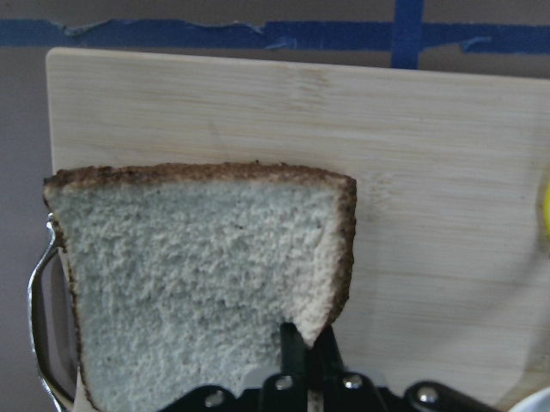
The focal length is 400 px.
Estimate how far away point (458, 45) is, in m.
0.147
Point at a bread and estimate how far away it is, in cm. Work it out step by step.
Location: (193, 257)
Edges: (71, 291), (349, 279)
Apparent span = √((349 - 71)² + (291 - 279)²) = 278 px
Physical span ≈ 9.8 cm
Distance from the camera = focal length · physical span / apparent span = 400 · 9.8 / 278 = 14.1 cm
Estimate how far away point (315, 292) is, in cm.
13.7
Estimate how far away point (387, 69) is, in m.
0.143
